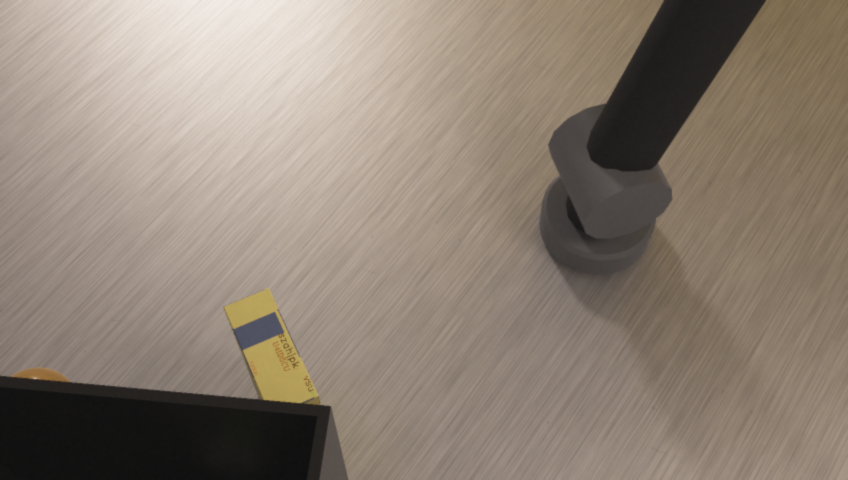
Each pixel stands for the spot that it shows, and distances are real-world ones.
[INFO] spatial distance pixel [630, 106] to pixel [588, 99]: 269 mm
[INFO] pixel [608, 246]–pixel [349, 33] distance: 401 mm
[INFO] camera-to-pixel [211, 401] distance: 666 mm
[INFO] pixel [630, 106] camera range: 811 mm
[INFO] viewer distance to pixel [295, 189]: 1020 mm
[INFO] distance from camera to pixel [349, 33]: 1130 mm
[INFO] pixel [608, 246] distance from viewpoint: 941 mm
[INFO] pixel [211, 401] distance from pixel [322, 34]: 576 mm
